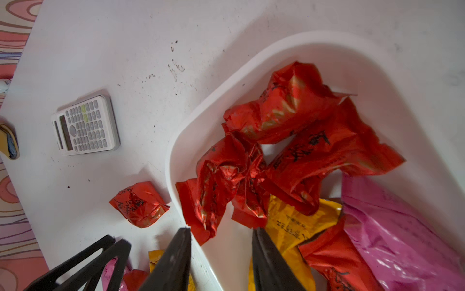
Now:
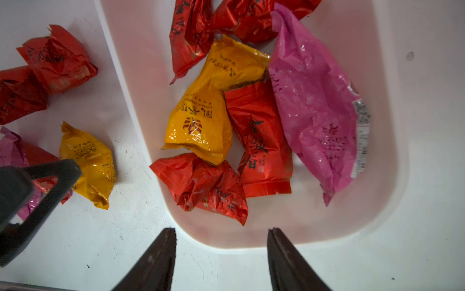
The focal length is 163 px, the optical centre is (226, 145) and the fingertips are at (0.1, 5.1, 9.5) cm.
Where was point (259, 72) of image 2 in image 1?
[331, 222]
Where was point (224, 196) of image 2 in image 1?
out of view
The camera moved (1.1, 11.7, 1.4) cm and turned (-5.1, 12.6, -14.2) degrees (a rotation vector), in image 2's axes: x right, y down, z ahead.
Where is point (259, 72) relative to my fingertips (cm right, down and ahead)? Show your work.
Match in image 1: (331, 222)
Lens distortion: small
Without the rotation = (331, 222) rotated by (5.1, -12.6, 14.2) degrees = (267, 215)
Shift in y = 215 - 72 = 143 px
Pixels from centre = 215 - 145 = 70 px
Depth = (focal length * move down - pixels from centre * move ahead) / shift = (163 * 11.7 - 70 * 1.4) / 143 = (1907.1 - 98) / 143 = 1809.1 / 143 = 12.7 cm
Right of the camera: about 2.6 cm
Down from the camera: about -5.3 cm
From the fingertips = (right, down, depth) - fingertips = (2.6, -5.3, 12.7) - (0.1, 5.1, 9.5) = (2.5, -10.4, 3.2) cm
Between the fingers? no
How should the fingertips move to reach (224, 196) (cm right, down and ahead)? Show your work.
Match in image 1: out of view, so can't triangulate
Estimated depth: about 13.3 cm
Right of the camera: about -0.1 cm
Down from the camera: about 3.9 cm
From the fingertips = (right, down, depth) - fingertips = (-0.1, 3.9, 13.3) - (0.1, 5.1, 9.5) = (-0.2, -1.2, 3.8) cm
Between the fingers? no
